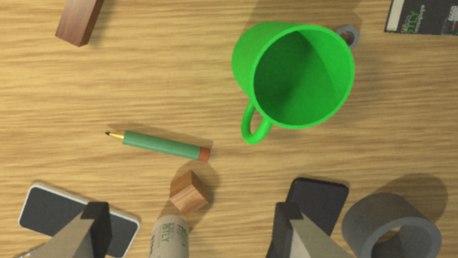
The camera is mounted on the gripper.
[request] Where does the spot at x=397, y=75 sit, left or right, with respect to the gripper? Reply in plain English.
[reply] From the hand's current position, the spot at x=397, y=75 is to the right.
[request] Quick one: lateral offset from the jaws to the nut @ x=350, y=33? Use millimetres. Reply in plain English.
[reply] The lateral shift required before the jaws line up with the nut @ x=350, y=33 is 167 millimetres to the right.
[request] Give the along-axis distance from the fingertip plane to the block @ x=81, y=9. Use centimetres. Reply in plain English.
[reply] The forward distance from the fingertips along the approach axis to the block @ x=81, y=9 is 18.3 centimetres.
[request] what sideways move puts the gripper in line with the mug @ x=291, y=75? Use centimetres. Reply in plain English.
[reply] To be in line with the mug @ x=291, y=75, the fingertips should slide 11.0 centimetres to the right.
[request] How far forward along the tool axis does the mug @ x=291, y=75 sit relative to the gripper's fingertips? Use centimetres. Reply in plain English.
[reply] The along-axis distance from the fingertips to the mug @ x=291, y=75 works out to 21.1 centimetres.
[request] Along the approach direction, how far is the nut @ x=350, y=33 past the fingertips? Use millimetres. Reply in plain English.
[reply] Along the gripper's pointing direction, the nut @ x=350, y=33 lies ahead of the fingertips by 209 millimetres.
